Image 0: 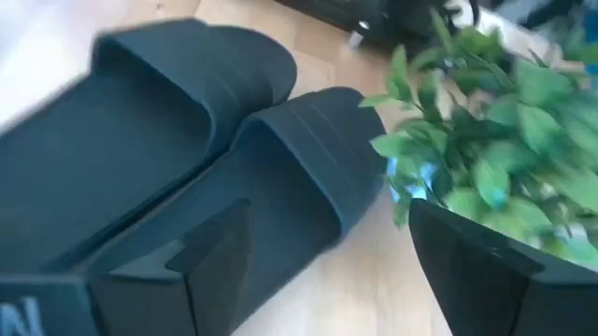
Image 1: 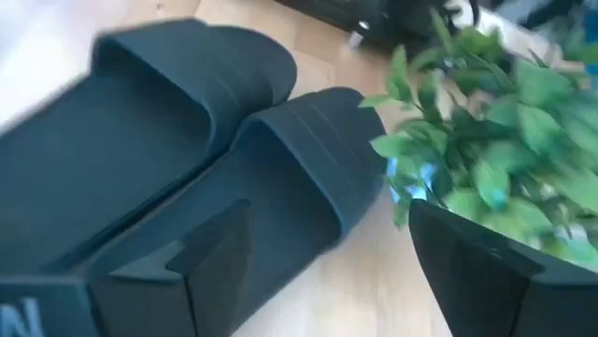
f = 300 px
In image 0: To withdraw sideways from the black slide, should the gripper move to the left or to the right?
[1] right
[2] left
[1] right
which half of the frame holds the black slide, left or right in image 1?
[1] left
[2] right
[1] left
